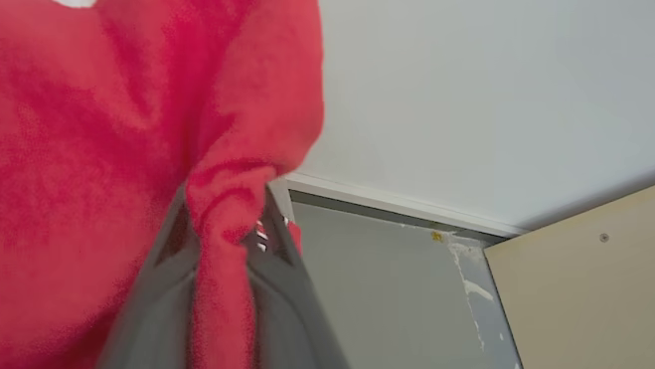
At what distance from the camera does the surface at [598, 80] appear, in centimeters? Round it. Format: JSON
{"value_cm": 54}

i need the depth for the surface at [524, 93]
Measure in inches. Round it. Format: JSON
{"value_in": 21}

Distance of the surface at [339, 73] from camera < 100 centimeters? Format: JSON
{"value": true}

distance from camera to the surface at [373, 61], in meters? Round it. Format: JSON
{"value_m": 0.47}

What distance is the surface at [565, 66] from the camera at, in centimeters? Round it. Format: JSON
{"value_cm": 51}

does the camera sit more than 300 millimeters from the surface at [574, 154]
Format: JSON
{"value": true}

